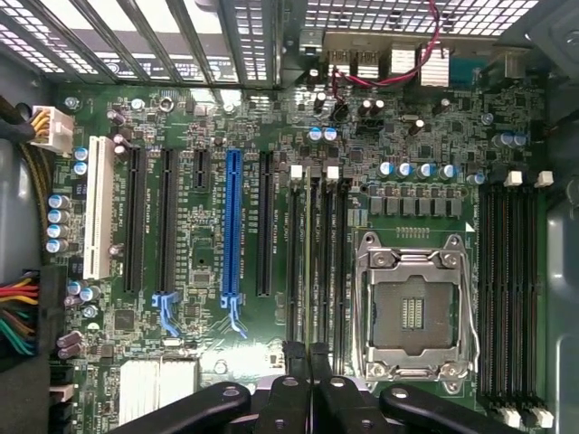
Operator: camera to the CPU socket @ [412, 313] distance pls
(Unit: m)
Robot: The CPU socket @ [412, 313] appears at a camera distance of 0.226 m.
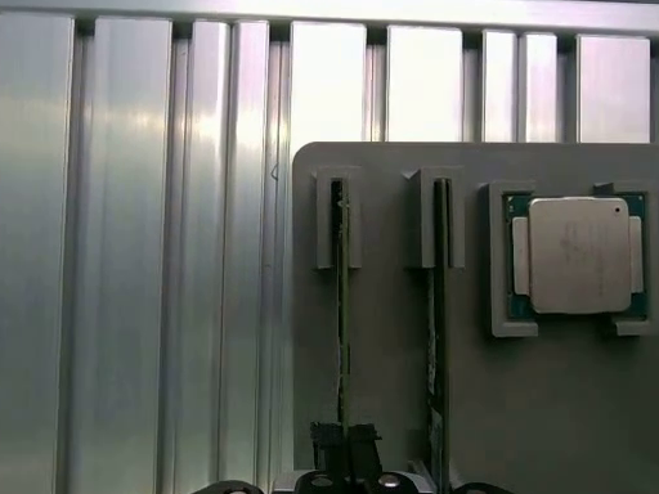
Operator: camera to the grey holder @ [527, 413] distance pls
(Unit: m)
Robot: The grey holder @ [527, 413] appears at a camera distance of 0.198 m.
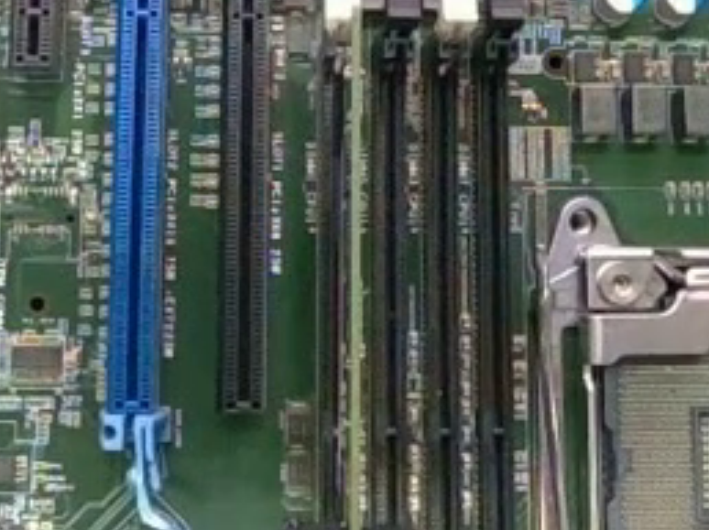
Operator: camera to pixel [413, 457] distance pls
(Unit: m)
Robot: Pixel [413, 457] appears at a camera distance of 0.215 m.
